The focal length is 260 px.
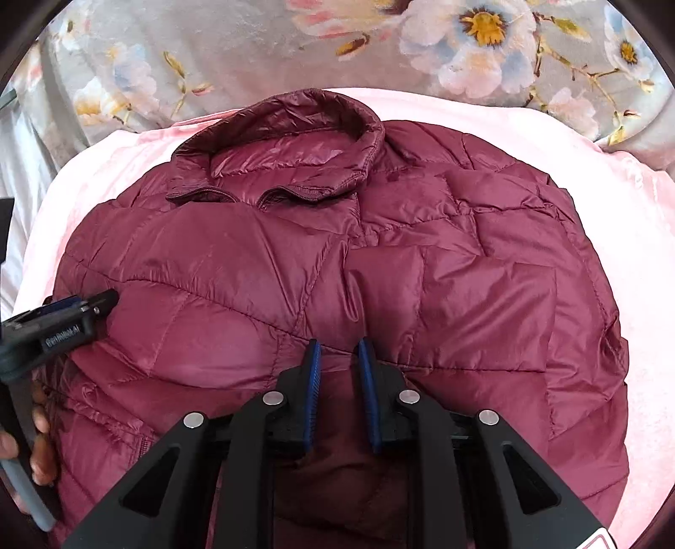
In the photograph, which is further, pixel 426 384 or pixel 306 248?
pixel 306 248

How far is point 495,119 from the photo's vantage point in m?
0.27

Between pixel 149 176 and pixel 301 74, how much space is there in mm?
261

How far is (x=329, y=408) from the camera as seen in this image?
97 mm

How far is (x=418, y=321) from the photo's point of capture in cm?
10.5

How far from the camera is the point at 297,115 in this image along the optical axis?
229mm

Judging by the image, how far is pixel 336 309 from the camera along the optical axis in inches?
4.76

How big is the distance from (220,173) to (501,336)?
283 millimetres

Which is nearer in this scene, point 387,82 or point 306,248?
point 306,248

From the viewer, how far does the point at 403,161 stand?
185 mm

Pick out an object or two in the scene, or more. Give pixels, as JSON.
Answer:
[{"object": "floral bedspread", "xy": [262, 55]}]

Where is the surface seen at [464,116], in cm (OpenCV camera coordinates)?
(16.5, -22.0, 26.4)

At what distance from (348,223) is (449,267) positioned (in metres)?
0.07

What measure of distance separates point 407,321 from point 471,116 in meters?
0.32

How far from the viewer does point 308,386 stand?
0.267ft

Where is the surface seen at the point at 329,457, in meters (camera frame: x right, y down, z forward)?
(-0.004, 0.064, 0.081)

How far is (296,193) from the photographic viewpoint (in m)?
0.16

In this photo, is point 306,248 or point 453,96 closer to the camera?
point 306,248
